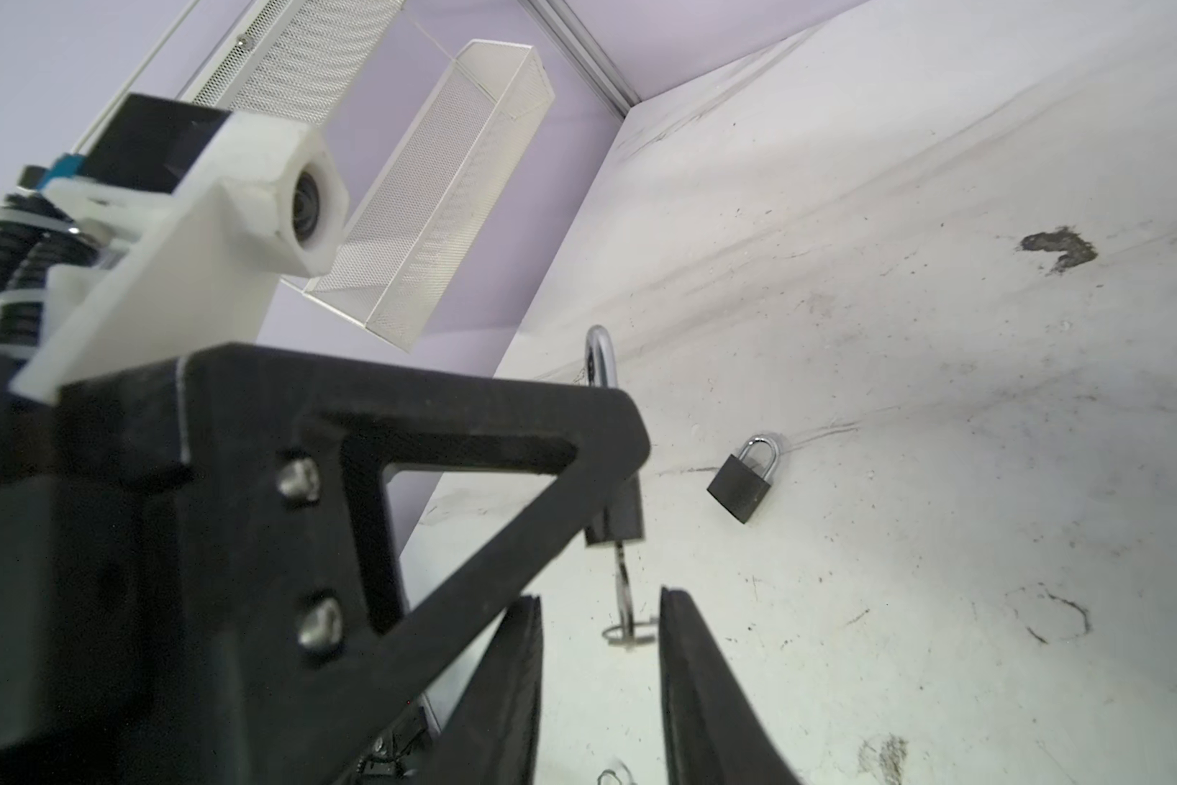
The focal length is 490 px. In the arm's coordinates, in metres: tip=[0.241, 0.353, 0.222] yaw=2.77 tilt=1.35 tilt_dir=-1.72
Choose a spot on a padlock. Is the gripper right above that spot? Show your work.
Padlock: pixel (739, 486)
Where the gripper would land: (589, 616)
Offset right in the picture ≈ -0.053 m (measured in the arm's xy plane; from this camera angle, the point appears right of the landing spot)
Offset up in the picture ≈ 0.121 m
Picture right, in the arm's axes = (cos(yaw), sin(yaw)) = (cos(2.77), sin(2.77)) = (-0.932, 0.363)
Picture up, in the arm's axes = (-sin(yaw), cos(yaw)) = (-0.363, -0.932)
Move = offset right * picture right + offset up * picture up = -0.053 * (-0.932, 0.363) + 0.121 * (-0.363, -0.932) = (0.005, -0.132) m
Goal = tip + move = (0.241, 0.353) + (0.005, -0.132) = (0.246, 0.221) m
Distance to move = sqrt(0.005^2 + (-0.132)^2) = 0.132 m
Lined up (within 0.02 m)? 0.132 >= 0.02, so no
